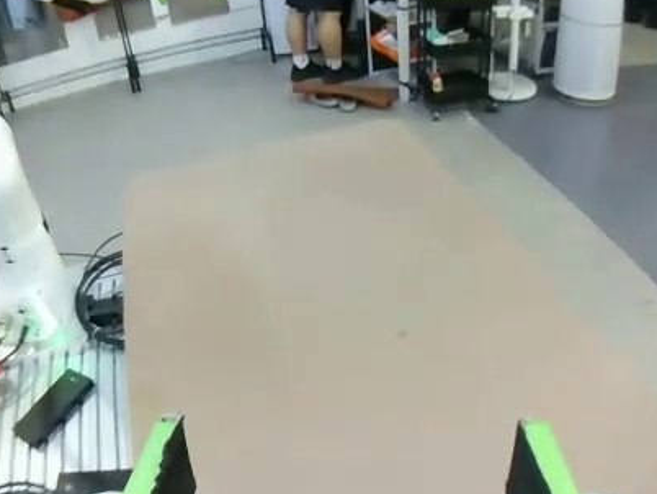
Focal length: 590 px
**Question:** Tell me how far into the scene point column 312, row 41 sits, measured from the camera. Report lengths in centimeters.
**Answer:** I'd estimate 372.1 cm.

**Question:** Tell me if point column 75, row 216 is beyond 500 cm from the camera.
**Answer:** no

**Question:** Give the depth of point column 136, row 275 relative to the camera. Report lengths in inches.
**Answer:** It's about 34.7 in away.

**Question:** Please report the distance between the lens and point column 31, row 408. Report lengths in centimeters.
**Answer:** I'd estimate 84.1 cm.

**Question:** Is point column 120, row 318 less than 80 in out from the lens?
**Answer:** yes

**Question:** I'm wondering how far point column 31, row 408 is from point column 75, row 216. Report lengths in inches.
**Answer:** They're about 80.4 in apart.

